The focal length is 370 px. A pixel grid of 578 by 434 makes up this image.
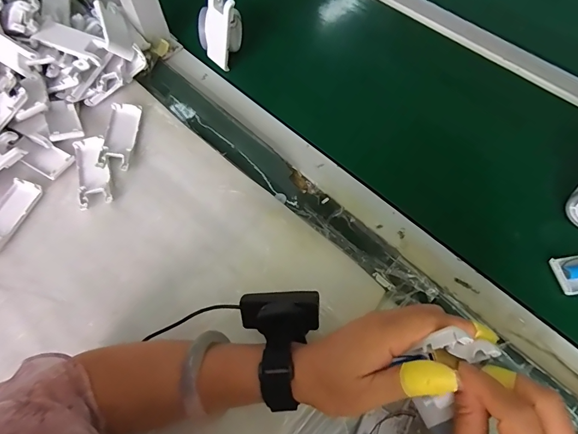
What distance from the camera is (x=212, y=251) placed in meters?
0.42

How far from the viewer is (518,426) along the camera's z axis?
21.2 centimetres

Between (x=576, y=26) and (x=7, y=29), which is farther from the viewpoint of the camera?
(x=576, y=26)

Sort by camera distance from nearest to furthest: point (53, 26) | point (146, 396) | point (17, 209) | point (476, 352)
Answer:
1. point (476, 352)
2. point (146, 396)
3. point (17, 209)
4. point (53, 26)

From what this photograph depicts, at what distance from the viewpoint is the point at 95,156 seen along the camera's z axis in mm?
462

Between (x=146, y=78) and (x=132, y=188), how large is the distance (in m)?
0.19

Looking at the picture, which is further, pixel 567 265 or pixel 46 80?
pixel 46 80

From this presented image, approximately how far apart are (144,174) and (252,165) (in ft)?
0.45

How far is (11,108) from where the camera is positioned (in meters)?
0.46

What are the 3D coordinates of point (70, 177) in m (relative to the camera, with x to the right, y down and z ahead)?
(-0.275, -0.049, 0.465)

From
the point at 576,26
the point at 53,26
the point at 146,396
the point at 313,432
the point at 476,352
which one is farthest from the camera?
the point at 576,26

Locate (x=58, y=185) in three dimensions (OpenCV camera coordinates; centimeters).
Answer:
(-28.7, -3.9, 46.1)

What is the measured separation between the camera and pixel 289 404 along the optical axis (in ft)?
1.00

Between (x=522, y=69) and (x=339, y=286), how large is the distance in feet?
1.45

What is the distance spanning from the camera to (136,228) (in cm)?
43.7

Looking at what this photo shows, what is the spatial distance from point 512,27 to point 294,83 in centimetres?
44.4

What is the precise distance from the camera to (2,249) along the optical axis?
1.378ft

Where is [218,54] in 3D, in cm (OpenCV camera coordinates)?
(-10.1, -23.1, 53.0)

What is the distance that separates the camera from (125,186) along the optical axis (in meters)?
0.46

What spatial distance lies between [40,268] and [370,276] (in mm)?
367

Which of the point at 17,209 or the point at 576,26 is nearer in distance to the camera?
the point at 17,209

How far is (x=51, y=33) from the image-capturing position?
1.630 ft

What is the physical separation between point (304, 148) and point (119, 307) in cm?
29.1
